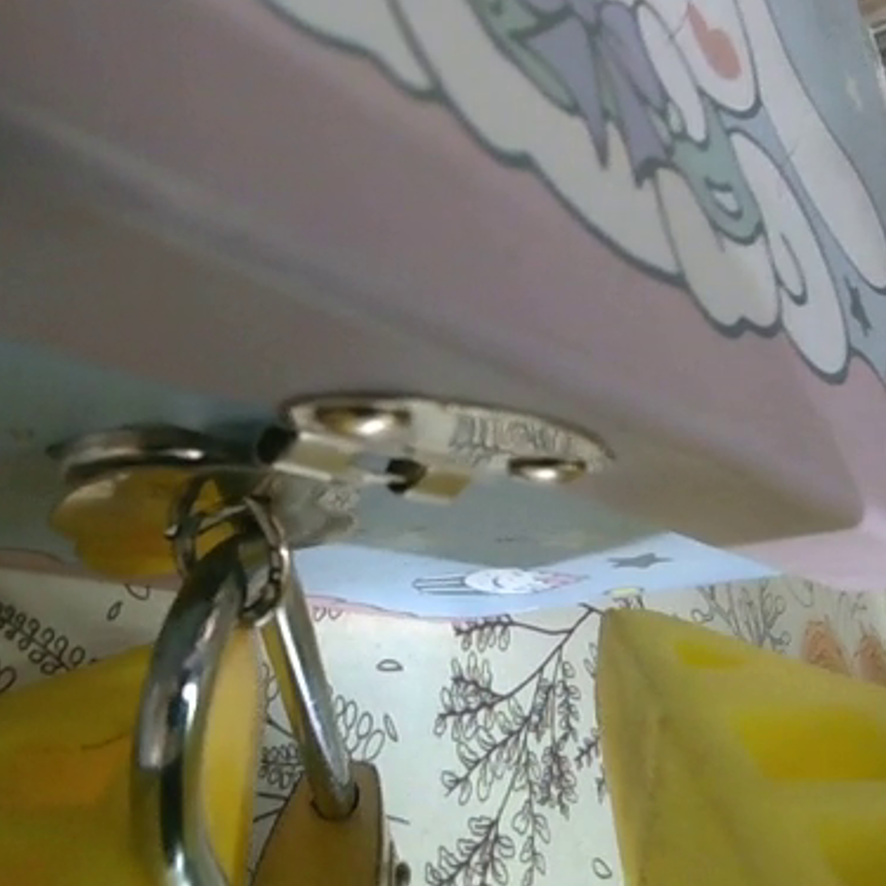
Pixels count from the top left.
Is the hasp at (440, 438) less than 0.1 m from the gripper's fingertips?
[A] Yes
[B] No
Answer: A
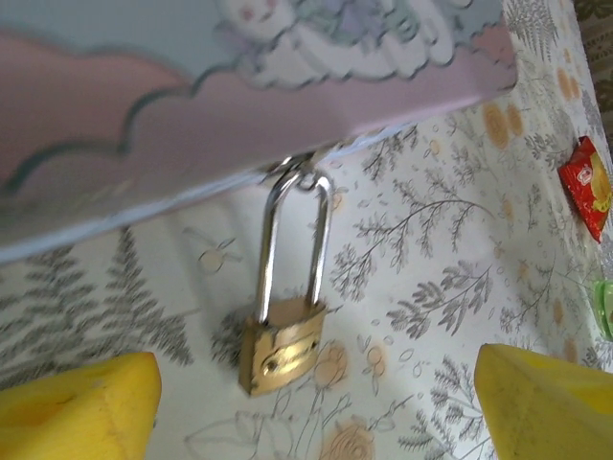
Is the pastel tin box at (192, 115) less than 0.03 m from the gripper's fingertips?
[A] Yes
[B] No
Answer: B
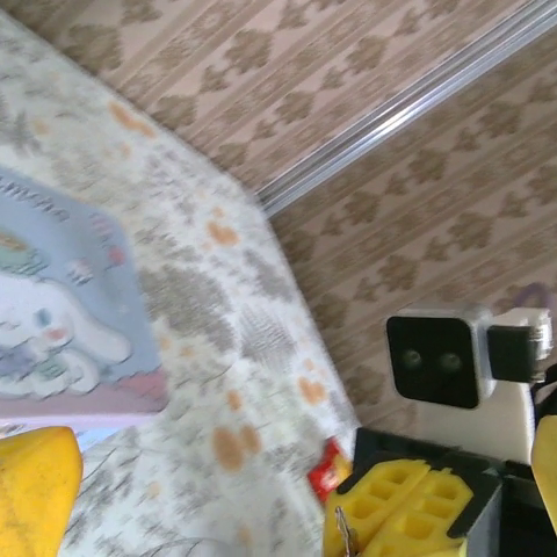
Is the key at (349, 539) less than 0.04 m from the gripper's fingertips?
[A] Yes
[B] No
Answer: B
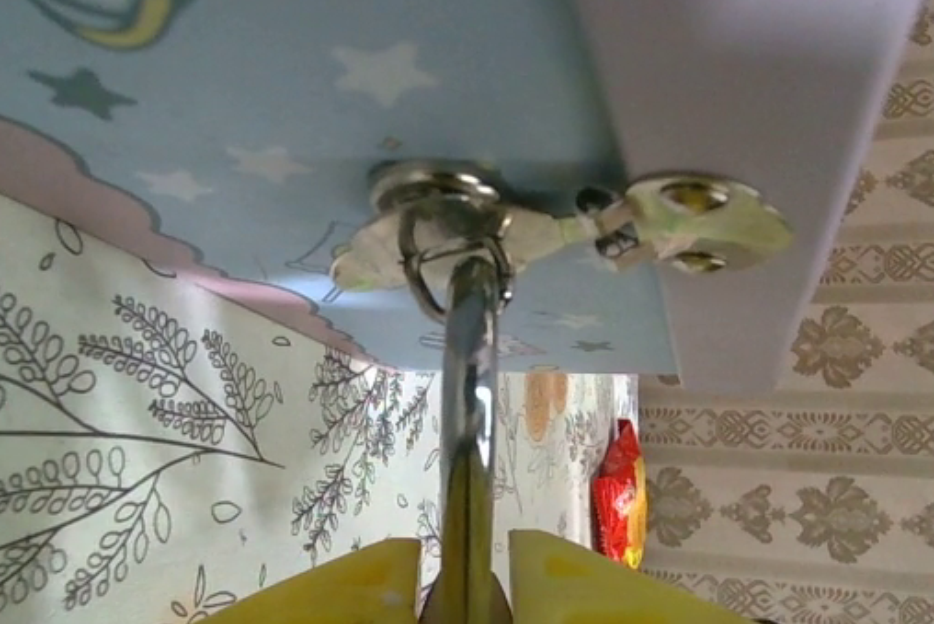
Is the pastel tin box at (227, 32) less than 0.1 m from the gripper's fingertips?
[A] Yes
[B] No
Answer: A
